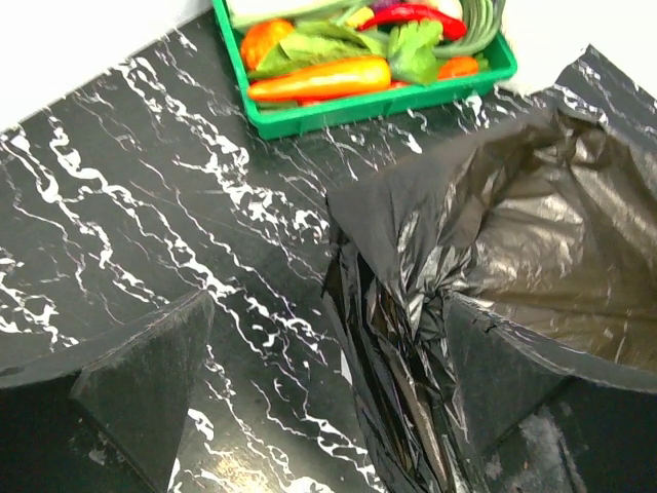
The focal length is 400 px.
Prompt: Tell me the distance from the camera to the spot at pixel (313, 62). (Unit: centimetres)
Response: Maybe 47.8 centimeters.

Prompt: Tell me the distance from the camera to the spot at pixel (79, 111). (Unit: centimetres)
Response: Maybe 49.0 centimeters.

Prompt: Tell me the distance from the camera to the spot at pixel (497, 80). (Unit: centimetres)
Response: Maybe 53.5 centimeters.

Prompt: Tell me the distance from the camera to the spot at pixel (285, 15). (Unit: centimetres)
Response: Maybe 48.8 centimeters.

Prompt: Tell me the distance from the camera to the spot at pixel (248, 45). (Unit: centimetres)
Response: Maybe 48.8 centimeters.

